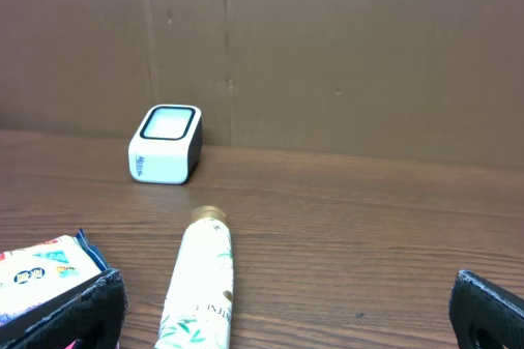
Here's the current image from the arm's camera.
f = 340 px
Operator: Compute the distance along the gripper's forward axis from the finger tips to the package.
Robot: About 13 cm along the axis.
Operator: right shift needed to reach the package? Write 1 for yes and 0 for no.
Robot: 0
